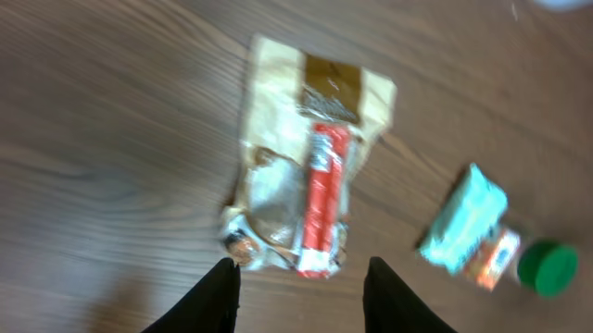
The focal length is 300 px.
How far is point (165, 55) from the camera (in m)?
0.253
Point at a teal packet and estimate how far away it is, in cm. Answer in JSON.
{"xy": [474, 208], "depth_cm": 36.9}
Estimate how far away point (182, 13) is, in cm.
24.9
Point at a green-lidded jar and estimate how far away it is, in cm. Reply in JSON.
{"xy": [548, 259], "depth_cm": 34.4}
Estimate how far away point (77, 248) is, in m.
0.272
